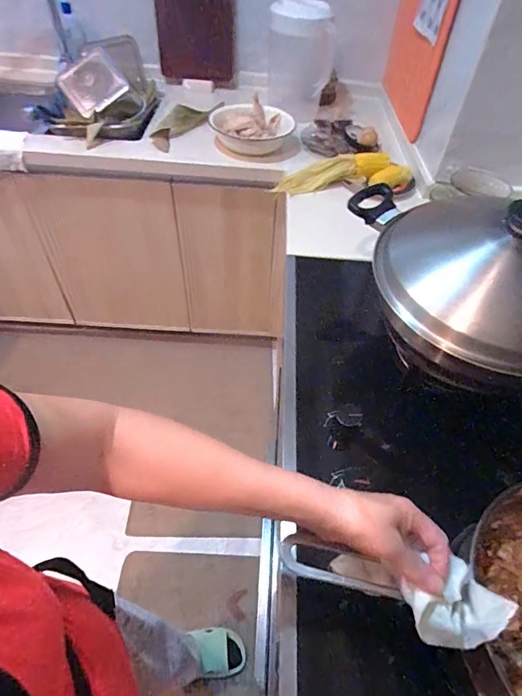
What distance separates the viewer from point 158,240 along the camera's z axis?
1.451 m

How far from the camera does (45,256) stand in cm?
150.8

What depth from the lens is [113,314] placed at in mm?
1721

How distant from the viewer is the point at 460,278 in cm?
58.7

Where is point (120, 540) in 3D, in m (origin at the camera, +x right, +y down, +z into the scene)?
(-0.420, 0.573, 1.263)

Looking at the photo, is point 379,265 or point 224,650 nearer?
point 379,265

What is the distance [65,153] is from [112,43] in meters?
0.482

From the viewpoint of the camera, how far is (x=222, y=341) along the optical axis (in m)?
1.766

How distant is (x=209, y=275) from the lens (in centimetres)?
157.6

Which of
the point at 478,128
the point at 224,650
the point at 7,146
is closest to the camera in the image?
the point at 478,128

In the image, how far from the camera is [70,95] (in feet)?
4.264

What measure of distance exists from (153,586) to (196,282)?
3.322 feet

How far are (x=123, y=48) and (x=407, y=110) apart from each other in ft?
3.006

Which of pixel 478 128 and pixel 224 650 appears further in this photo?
pixel 224 650

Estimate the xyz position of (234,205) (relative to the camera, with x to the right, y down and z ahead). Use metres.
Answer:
(-0.082, -0.435, 1.274)

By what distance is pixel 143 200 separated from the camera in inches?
50.16

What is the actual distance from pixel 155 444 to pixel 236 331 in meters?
1.369

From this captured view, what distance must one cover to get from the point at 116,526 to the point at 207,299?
0.860m

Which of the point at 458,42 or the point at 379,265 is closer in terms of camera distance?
the point at 379,265

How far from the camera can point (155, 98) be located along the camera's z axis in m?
1.337

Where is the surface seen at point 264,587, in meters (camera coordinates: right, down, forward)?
(0.008, 0.479, 0.846)

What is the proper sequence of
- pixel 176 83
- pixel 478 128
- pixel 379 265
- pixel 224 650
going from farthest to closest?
pixel 176 83, pixel 224 650, pixel 478 128, pixel 379 265

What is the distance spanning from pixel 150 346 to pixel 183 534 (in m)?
0.822
